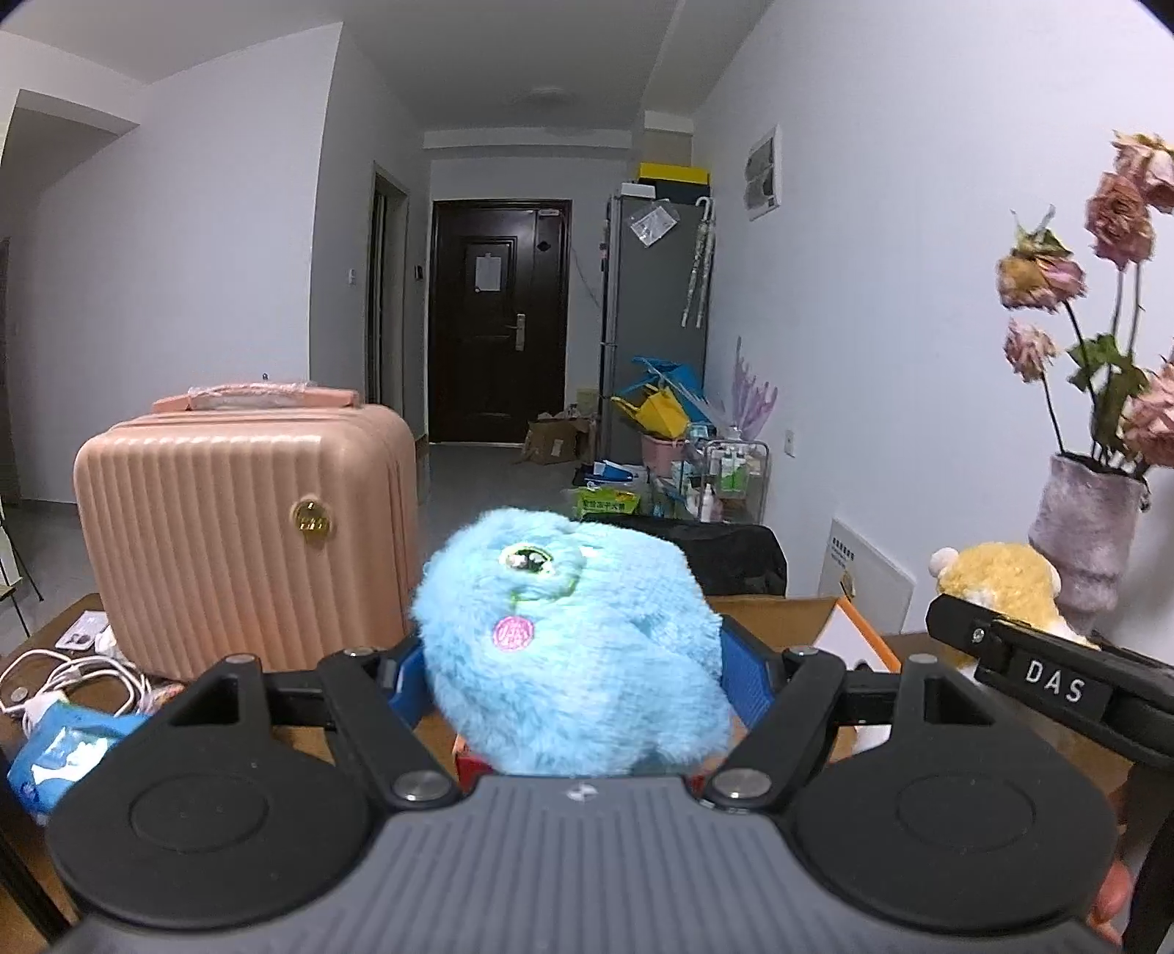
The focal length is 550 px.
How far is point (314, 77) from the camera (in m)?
1.885
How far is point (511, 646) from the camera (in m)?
0.110
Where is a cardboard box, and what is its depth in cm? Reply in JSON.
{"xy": [779, 611], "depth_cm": 49.8}
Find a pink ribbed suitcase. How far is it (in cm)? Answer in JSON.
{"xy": [243, 536], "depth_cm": 33.8}
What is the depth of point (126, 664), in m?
0.374
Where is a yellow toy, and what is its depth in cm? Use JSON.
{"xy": [997, 580], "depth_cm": 16.8}
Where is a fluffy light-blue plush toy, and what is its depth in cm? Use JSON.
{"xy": [566, 646], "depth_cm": 11.0}
